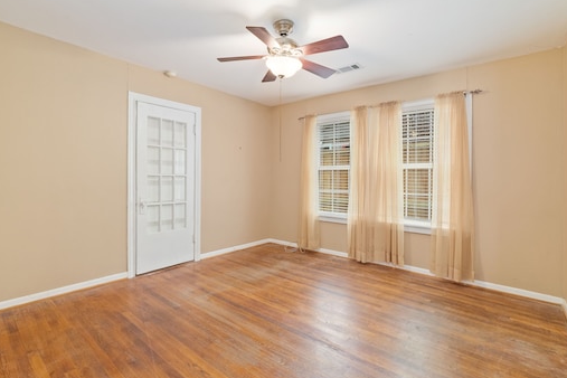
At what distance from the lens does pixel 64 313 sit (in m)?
2.49

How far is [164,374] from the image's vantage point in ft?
5.94

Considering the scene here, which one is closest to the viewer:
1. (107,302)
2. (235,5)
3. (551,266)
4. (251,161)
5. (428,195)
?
(235,5)

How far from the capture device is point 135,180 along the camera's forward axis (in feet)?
11.5

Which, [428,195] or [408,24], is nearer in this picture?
[408,24]

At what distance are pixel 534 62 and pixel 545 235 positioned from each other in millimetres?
1879

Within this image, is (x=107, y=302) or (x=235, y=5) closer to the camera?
(x=235, y=5)

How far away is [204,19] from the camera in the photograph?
8.16ft

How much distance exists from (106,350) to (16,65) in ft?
9.06

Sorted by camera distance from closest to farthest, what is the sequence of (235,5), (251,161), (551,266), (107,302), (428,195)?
1. (235,5)
2. (107,302)
3. (551,266)
4. (428,195)
5. (251,161)

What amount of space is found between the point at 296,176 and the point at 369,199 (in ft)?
4.78

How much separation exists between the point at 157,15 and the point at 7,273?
2.80 metres

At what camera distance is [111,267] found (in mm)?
3288

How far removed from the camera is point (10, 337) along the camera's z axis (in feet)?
6.84

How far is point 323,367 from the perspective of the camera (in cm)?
197

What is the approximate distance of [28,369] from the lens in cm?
176

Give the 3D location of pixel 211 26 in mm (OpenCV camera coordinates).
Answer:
(-682, -1528, 2597)

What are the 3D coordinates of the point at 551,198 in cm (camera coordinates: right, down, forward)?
(282, 10, 326)

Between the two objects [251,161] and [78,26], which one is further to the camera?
[251,161]

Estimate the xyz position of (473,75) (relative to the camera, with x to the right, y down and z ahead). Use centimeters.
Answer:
(229, -138, 365)

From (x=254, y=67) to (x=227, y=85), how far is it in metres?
0.88

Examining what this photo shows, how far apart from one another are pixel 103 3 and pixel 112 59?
3.83 feet

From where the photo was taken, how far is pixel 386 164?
4194 millimetres
